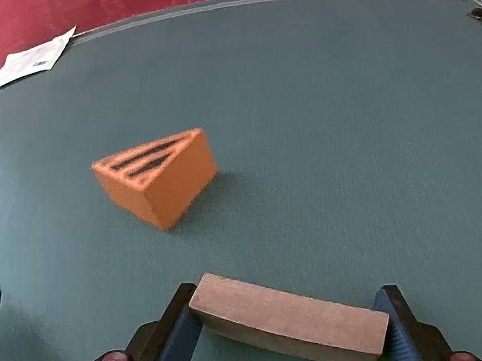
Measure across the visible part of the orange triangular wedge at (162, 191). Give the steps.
Physical span ≈ 4.0 cm
Edges: (145, 143), (174, 224)
Span in pixels = √((174 − 145)² + (224 − 143)²) = 86 px
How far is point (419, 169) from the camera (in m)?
0.169
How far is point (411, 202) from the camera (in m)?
0.157
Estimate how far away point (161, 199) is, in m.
0.150
